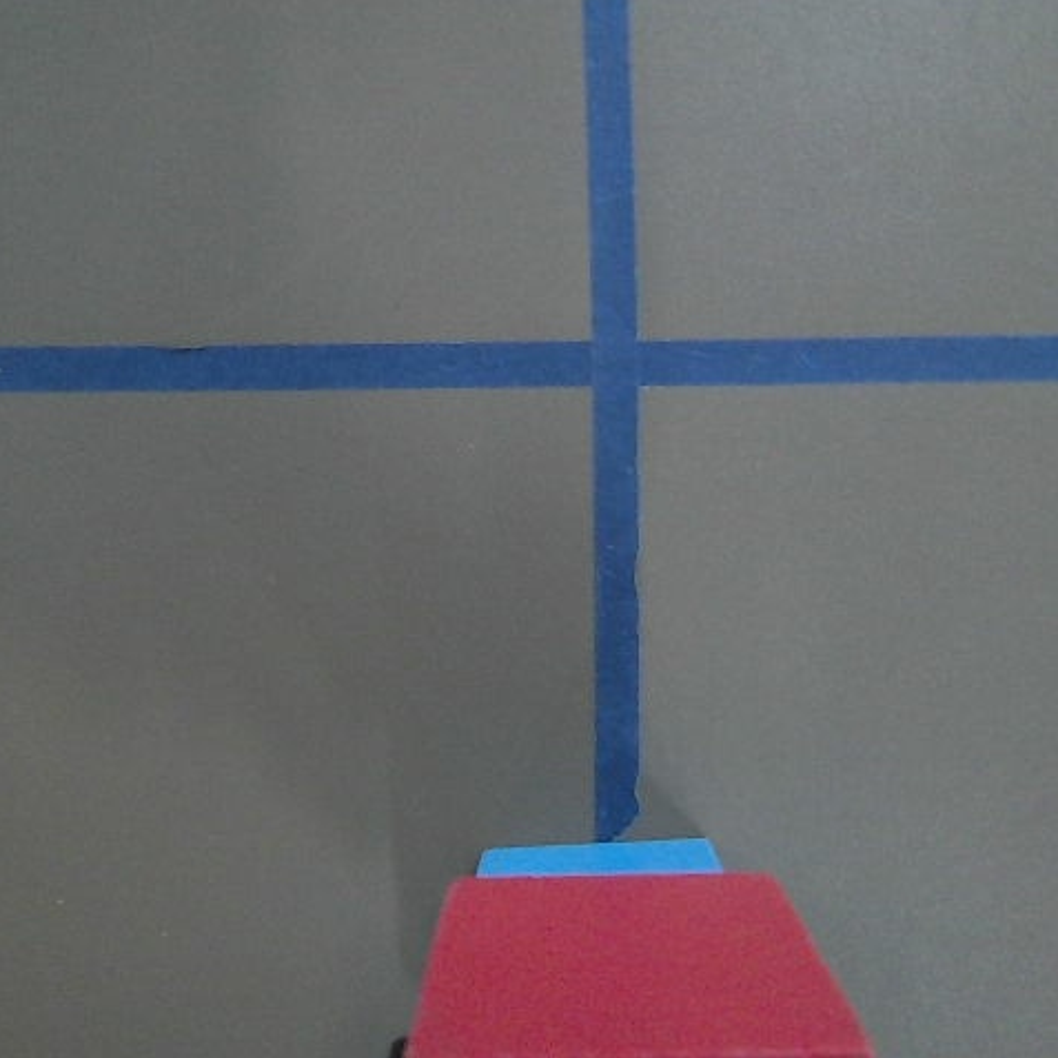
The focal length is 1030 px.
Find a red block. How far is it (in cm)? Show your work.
Location: (635, 972)
Opposite edges: (429, 967), (826, 967)
Size in the image = 826 - 429 = 397 px
Physical size ≈ 5.3 cm
Distance from the camera = focal length * physical size / size in the image = 1030 * 5.3 / 397 = 13.8 cm
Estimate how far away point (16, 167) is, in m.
0.23
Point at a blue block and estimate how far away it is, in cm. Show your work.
Location: (599, 857)
Opposite edges: (479, 862), (717, 855)
Size in the image = sqrt((717 - 479)^2 + (862 - 855)^2) = 238 px
Physical size ≈ 5.0 cm
Distance from the camera = focal length * physical size / size in the image = 1030 * 5.0 / 238 = 21.6 cm
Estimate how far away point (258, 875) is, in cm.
22.8
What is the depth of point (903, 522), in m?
0.23
